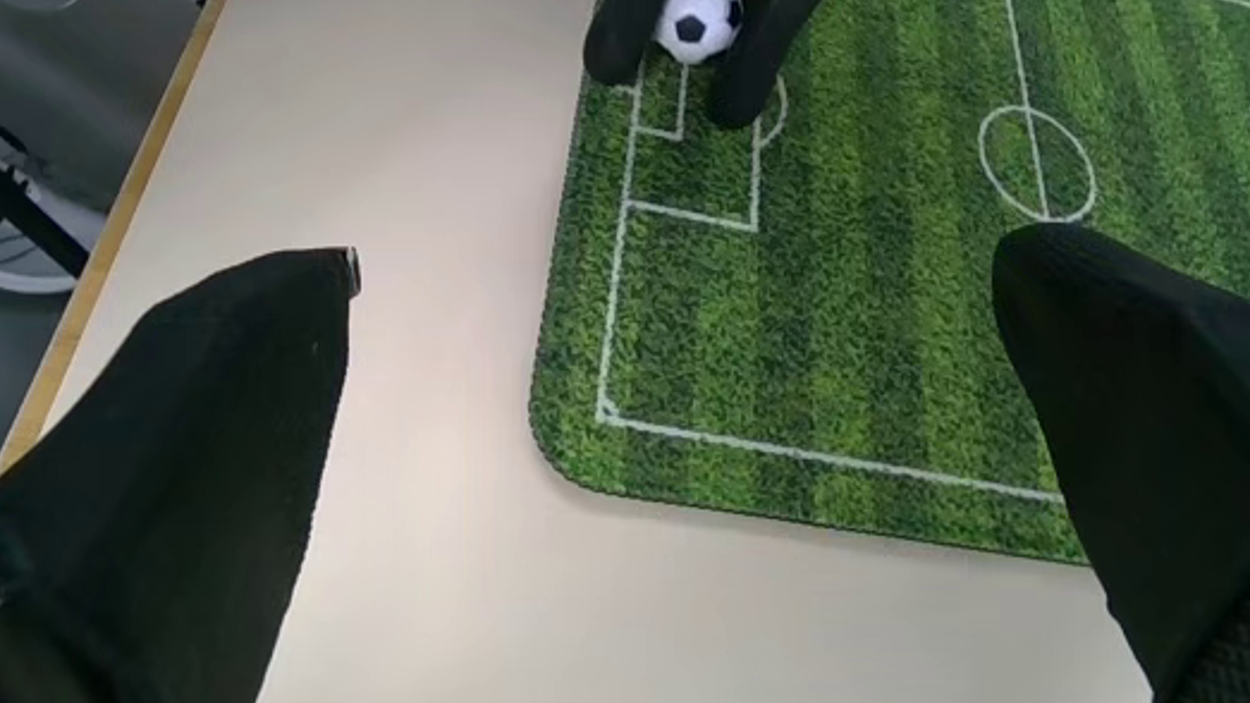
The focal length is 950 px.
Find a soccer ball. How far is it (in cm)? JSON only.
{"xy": [699, 20], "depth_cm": 20.9}
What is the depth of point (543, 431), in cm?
17.3
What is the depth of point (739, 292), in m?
0.197
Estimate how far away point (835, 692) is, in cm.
16.1
